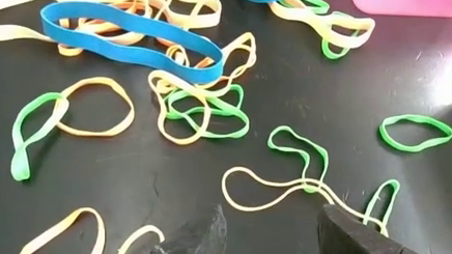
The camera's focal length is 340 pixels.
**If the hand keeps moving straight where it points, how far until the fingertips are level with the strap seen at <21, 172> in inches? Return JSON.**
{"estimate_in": 4.7}

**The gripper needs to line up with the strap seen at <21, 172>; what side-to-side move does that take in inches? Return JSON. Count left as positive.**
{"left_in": 6.5}

